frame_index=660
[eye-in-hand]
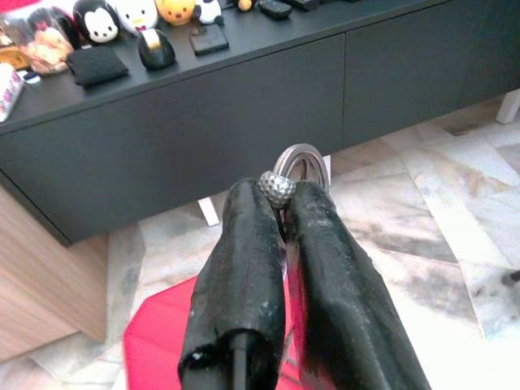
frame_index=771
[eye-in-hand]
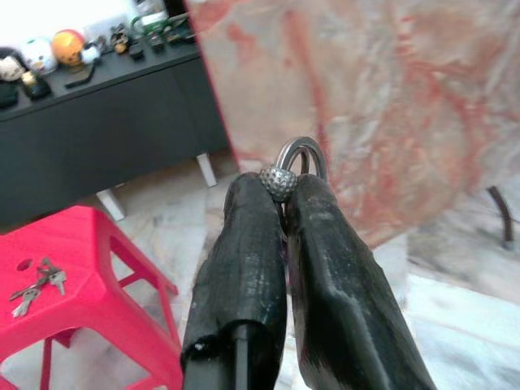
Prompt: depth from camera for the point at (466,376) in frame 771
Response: 0.734 metres

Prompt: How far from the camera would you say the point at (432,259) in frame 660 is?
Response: 0.895 metres

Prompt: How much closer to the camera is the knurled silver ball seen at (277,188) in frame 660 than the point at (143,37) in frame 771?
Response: 1.096 metres

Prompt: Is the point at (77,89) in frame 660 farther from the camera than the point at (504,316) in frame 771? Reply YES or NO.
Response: NO

